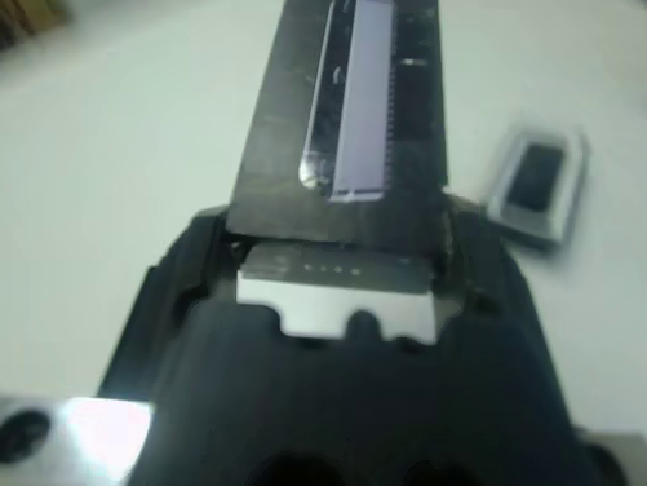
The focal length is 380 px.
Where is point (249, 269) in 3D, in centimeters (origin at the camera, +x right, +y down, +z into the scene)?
(-2.0, 0.7, 10.2)

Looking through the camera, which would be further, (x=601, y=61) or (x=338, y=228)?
(x=601, y=61)

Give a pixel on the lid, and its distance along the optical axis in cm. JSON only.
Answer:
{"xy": [346, 102], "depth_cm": 10.8}

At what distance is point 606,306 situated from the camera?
20.9 cm

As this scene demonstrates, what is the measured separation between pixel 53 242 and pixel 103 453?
0.312m

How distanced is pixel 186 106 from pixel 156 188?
160 mm

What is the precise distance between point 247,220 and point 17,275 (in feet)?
0.907

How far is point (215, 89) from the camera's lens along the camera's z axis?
1.565 feet

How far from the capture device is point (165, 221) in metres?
0.305

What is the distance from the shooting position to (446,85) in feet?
1.381

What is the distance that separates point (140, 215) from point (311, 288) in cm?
17.0

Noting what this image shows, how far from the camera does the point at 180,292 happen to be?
74 millimetres

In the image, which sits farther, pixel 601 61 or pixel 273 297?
pixel 601 61

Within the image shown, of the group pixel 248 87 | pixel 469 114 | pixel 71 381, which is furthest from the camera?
pixel 248 87

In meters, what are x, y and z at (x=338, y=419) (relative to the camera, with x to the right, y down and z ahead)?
(0.002, 0.021, 0.046)

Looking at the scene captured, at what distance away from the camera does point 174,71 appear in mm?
532

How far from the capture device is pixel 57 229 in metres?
0.313

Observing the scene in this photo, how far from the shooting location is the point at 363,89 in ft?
0.363
